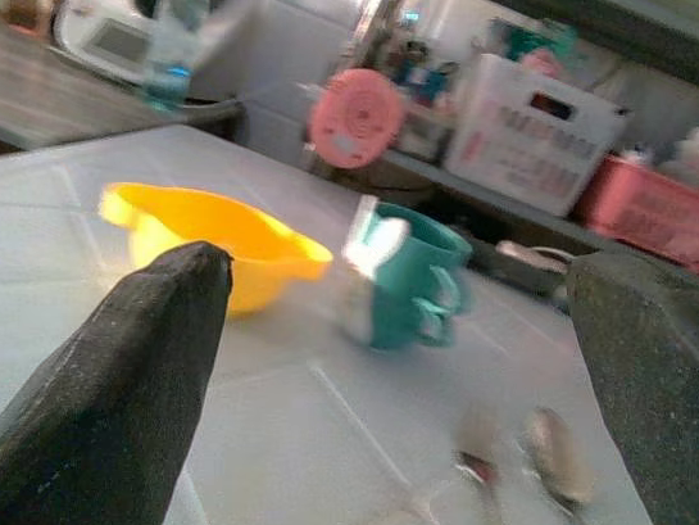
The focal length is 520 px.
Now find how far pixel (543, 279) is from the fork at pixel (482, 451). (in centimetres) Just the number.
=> 41.0
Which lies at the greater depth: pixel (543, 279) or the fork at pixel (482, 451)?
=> pixel (543, 279)
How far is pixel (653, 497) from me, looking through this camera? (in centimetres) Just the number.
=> 7.7
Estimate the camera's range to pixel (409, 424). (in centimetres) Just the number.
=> 32.4
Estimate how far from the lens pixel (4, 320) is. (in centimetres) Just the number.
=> 26.7
